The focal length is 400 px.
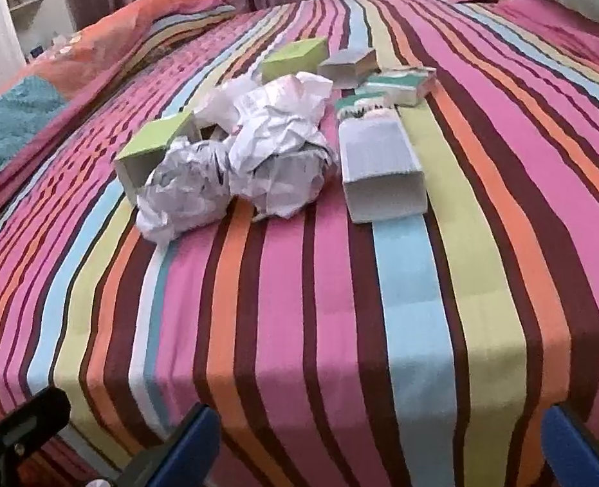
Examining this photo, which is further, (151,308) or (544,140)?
(544,140)

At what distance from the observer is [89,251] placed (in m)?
0.31

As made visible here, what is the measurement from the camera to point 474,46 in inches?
19.69

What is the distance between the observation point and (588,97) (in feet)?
1.04

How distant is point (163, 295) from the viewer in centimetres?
24.4

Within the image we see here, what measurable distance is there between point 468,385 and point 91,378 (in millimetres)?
228

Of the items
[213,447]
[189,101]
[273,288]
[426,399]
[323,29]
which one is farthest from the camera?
[323,29]

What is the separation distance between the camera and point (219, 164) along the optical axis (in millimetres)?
258

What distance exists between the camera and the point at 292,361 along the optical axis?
19.2 centimetres

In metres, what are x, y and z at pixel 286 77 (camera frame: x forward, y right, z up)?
(0.355, -0.018, 0.158)

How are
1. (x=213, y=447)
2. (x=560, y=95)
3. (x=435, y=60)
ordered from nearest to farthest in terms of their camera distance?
1. (x=213, y=447)
2. (x=560, y=95)
3. (x=435, y=60)

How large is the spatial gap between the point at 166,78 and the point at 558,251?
2.495 feet

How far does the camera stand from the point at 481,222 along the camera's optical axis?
8.47 inches

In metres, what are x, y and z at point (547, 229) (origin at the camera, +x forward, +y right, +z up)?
(0.199, 0.144, 0.012)

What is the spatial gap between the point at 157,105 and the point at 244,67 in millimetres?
153

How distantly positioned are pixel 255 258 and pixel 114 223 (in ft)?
0.57

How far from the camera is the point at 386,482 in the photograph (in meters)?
0.22

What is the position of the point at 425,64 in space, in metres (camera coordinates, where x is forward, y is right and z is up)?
(0.456, 0.150, 0.236)

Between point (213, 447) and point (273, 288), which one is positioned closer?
point (213, 447)

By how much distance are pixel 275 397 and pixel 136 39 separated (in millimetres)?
1004

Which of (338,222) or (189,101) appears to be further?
(189,101)

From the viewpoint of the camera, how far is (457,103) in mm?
346

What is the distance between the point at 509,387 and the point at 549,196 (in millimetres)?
133
